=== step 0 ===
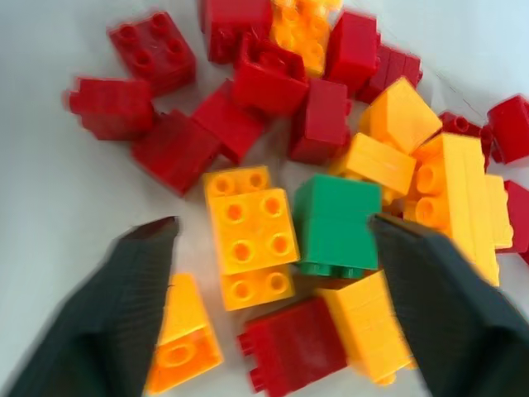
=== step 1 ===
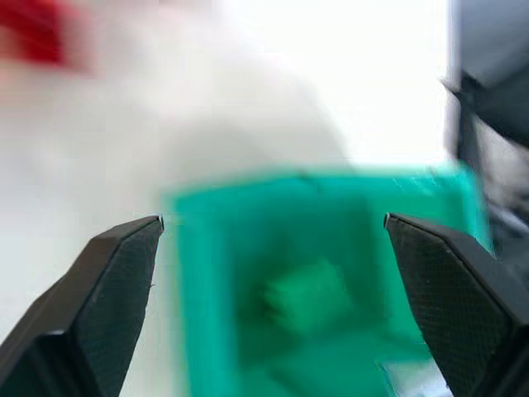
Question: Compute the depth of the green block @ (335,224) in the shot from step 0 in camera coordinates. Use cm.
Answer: approximately 13.4cm

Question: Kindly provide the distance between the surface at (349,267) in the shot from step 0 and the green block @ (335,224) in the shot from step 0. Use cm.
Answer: approximately 1.9cm

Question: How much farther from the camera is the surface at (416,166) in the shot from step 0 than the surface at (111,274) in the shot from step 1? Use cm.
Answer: 9.2cm

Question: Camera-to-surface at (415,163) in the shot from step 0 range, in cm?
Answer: approximately 15.6cm

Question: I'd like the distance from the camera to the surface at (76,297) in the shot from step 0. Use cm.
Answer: approximately 6.3cm

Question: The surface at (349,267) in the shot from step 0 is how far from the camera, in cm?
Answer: approximately 13.4cm

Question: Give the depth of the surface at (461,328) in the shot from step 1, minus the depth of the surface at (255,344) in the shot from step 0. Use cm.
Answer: -6.1cm

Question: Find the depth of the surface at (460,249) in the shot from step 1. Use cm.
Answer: approximately 6.9cm

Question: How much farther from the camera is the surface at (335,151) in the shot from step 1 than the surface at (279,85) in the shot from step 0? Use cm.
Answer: 12.2cm

